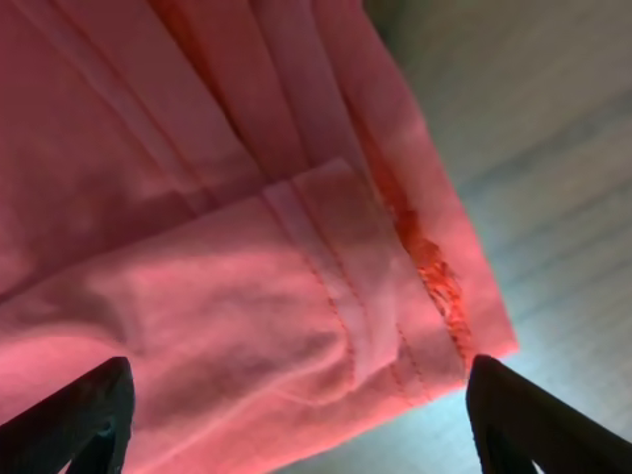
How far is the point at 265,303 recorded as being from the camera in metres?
0.113

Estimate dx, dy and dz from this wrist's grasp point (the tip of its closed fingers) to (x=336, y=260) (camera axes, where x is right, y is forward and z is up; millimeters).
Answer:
(9, 15, 29)

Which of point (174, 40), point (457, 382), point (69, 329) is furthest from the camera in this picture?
point (457, 382)

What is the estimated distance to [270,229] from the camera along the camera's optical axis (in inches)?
4.15

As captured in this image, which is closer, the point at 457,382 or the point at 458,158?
the point at 458,158

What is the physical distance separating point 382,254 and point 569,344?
80 millimetres

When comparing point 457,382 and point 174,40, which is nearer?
point 174,40

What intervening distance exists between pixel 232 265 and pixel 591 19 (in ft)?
0.326

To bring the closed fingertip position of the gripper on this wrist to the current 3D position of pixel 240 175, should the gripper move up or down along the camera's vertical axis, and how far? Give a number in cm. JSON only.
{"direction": "up", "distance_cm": 4.9}

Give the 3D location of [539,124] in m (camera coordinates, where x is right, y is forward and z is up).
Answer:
(0.054, 0.106, 0.027)

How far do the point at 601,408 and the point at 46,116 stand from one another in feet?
0.657

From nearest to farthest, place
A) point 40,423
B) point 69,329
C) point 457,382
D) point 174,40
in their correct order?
point 40,423 < point 174,40 < point 69,329 < point 457,382

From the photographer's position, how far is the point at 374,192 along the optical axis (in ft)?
0.349

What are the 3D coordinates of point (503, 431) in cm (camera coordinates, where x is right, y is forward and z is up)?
(3.5, 8.2, -3.7)

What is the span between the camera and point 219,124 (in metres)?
0.096

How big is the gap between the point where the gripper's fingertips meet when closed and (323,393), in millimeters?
35

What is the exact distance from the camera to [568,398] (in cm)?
15.6

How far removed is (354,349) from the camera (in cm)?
12.1

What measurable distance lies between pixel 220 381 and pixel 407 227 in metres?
0.068

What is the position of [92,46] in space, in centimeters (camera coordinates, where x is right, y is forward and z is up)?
(-4.6, 8.6, 4.0)

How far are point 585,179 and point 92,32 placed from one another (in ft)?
0.404

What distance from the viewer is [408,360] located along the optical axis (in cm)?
12.8

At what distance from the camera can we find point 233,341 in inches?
4.59

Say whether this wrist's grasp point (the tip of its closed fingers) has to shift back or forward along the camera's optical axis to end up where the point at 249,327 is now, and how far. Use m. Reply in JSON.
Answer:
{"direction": "forward", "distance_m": 0.020}

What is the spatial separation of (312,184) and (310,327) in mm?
39

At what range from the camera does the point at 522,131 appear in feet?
0.347

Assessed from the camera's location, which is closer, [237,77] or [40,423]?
[40,423]
